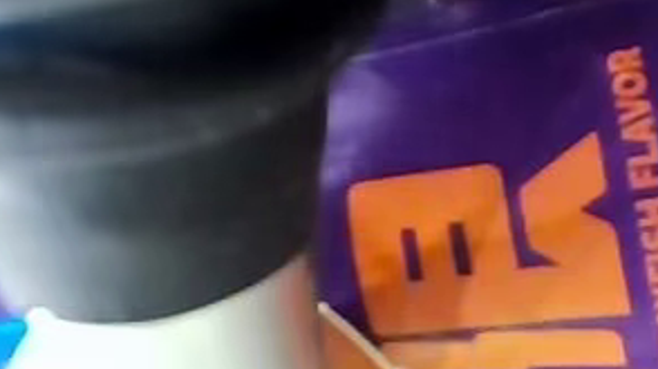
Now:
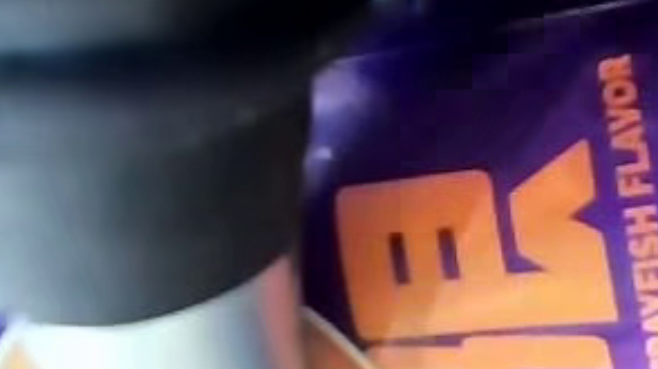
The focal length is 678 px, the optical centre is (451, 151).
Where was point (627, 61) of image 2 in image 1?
moved
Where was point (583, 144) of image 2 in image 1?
moved
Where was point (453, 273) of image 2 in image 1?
moved
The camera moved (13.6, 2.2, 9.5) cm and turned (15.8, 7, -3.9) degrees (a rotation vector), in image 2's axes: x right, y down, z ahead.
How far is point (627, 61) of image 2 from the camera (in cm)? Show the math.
In image 1: it moved, so can't triangulate
Depth ≈ 8.4 cm
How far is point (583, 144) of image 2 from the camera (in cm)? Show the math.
In image 1: it moved, so can't triangulate
Depth ≈ 8.4 cm
